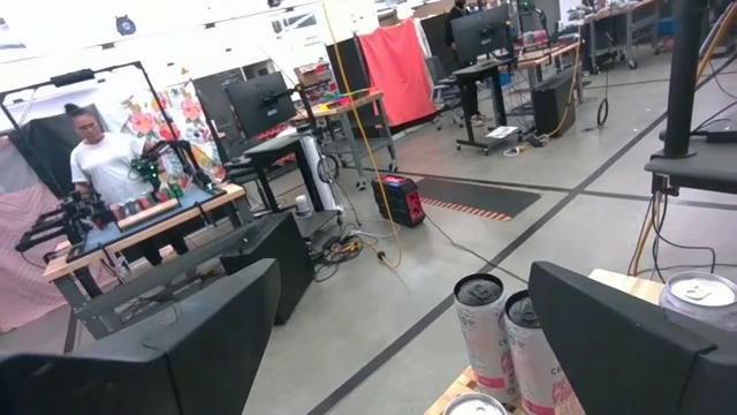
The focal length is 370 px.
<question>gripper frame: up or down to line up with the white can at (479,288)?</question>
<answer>Go down.</answer>
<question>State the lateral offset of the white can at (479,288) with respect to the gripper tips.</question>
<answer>About 10.7 cm right, I think.</answer>
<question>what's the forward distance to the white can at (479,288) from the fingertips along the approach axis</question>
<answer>Around 26.0 cm to go.</answer>
